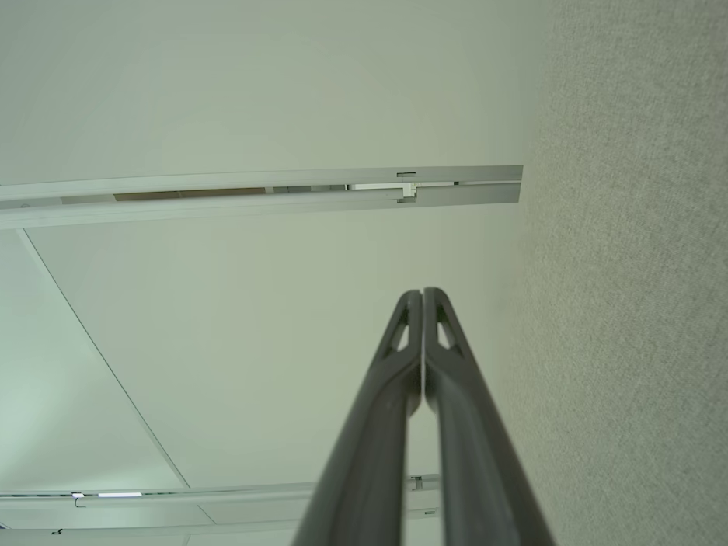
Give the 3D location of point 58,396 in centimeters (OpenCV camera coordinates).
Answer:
(-77.5, 31.5, 104.8)

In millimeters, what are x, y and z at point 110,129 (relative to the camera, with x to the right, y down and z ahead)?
(-436, -249, 704)

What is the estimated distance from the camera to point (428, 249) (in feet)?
2.61

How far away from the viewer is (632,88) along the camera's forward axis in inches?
7.38

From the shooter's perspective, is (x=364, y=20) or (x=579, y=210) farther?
(x=364, y=20)

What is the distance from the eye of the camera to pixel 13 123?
2.317 feet

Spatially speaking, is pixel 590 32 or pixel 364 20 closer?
pixel 590 32

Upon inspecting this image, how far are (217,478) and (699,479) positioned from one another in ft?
4.44

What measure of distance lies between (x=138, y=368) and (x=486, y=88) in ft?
3.26

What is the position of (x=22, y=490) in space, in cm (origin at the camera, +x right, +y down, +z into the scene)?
(-109.2, 69.7, 129.9)

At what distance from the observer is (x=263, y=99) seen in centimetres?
66.4

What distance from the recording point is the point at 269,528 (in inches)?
51.32

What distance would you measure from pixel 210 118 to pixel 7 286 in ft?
1.96

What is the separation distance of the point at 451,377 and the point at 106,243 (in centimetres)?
90.5

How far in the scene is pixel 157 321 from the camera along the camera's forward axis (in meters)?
0.91

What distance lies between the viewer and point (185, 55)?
63.4 cm

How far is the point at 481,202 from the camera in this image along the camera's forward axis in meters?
0.73

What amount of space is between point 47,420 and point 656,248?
142.2 cm

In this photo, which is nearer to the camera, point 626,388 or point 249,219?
point 626,388

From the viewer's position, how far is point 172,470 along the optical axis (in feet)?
3.98

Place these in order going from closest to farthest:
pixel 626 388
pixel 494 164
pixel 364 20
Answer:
pixel 626 388 → pixel 364 20 → pixel 494 164

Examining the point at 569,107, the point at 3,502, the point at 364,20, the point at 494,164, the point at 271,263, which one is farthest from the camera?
the point at 3,502

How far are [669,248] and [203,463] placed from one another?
133.4 centimetres
